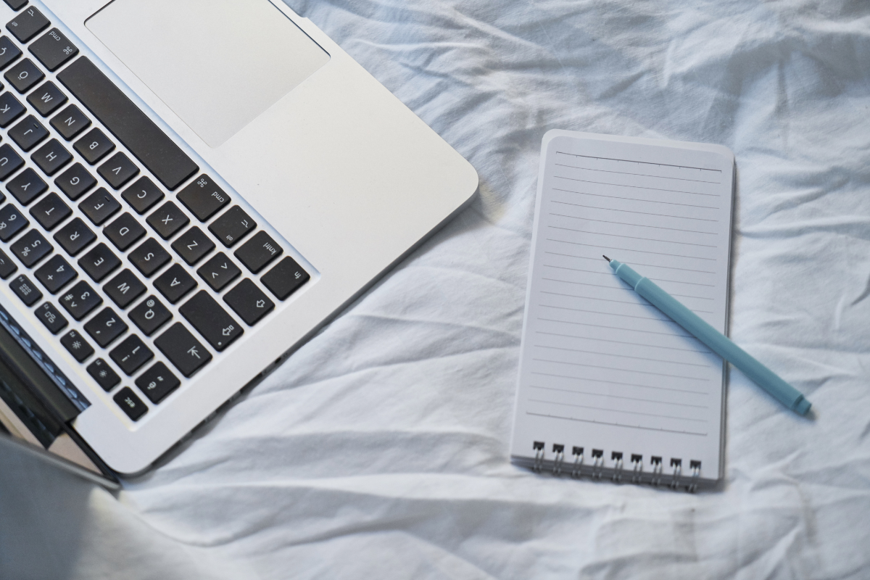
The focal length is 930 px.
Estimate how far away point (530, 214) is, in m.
0.535
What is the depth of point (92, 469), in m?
0.476
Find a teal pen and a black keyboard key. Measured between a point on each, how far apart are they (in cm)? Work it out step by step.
Teal pen: at (713, 339), depth ≈ 49.6 cm
Black keyboard key: at (127, 122), depth ≈ 52.4 cm
Offset in the image plane ≈ 34.2 cm
Depth offset = 52.4 - 49.6 = 2.8 cm
Total distance = √(offset in the image plane² + depth offset²) = √(34.2² + 2.8²) = 34.3 cm
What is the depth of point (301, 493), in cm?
48.2
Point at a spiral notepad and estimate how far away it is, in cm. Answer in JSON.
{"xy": [615, 334], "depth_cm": 50.4}
